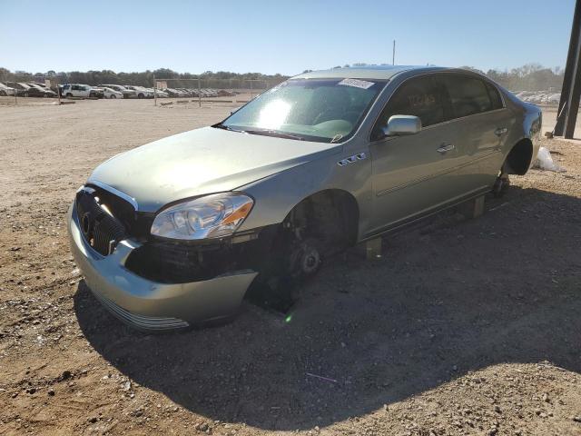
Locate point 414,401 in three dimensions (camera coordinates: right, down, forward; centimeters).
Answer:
(64, 94, 234)

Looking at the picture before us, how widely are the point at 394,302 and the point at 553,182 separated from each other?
4.60 m

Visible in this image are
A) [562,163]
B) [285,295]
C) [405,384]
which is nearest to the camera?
[405,384]

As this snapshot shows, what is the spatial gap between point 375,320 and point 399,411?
85 centimetres

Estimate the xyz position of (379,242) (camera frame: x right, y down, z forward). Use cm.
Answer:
(77, 21, 389)

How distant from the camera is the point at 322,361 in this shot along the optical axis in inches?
104

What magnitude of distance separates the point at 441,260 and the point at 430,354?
4.81 ft

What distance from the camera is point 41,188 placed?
250 inches

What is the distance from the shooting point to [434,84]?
13.5 ft

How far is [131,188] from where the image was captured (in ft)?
9.23

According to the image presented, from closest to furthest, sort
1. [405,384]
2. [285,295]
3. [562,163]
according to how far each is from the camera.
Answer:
1. [405,384]
2. [285,295]
3. [562,163]

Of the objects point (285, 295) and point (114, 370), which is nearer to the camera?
point (114, 370)

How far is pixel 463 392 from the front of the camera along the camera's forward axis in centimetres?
238

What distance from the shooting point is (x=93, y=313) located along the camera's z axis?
10.4ft

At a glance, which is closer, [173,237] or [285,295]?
[173,237]

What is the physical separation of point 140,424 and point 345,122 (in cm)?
246

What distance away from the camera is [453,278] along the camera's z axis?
3662 millimetres

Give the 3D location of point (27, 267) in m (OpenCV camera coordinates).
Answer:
(-2.21, 0.42, 3.81)

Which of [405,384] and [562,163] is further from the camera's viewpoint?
[562,163]

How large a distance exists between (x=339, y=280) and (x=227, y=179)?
55.3 inches

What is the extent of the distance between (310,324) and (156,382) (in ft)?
3.38

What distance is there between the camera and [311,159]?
304cm

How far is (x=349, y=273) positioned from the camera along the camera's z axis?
3746 millimetres
